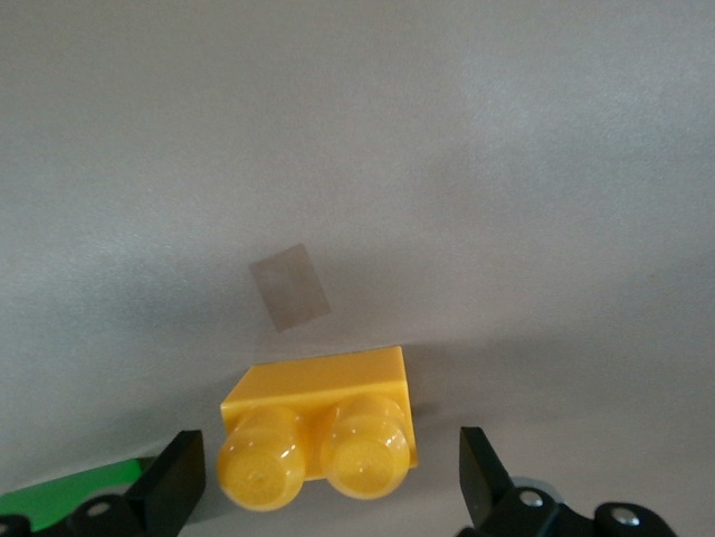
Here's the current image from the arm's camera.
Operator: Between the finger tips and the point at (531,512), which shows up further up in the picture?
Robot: The finger tips
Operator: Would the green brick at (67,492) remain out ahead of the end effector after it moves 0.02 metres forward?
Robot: No
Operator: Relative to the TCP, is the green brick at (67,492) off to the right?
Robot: No
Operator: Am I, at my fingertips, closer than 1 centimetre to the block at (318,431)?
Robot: No
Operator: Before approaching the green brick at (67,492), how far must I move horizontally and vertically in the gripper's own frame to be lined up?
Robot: Left by 0.109 metres, then down by 0.027 metres
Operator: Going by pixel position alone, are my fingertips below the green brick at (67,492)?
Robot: No
